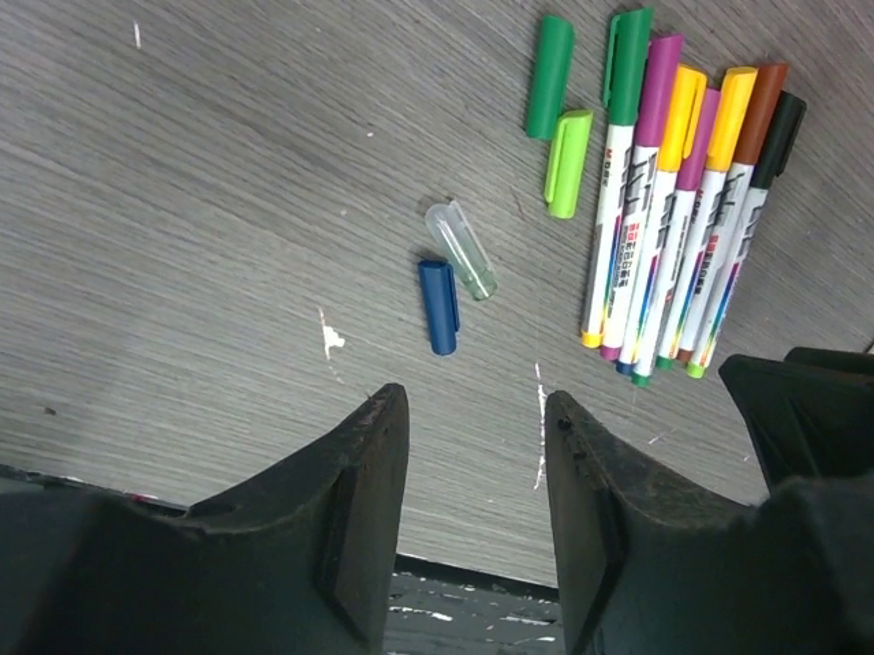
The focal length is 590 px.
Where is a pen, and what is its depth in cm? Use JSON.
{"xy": [665, 47], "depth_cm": 22.0}
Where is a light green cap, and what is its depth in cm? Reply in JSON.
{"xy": [574, 126], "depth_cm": 22.3}
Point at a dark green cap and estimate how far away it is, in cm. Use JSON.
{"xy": [557, 34], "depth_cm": 20.6}
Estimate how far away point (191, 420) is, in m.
0.240
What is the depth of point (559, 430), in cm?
11.5
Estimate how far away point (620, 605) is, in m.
0.066
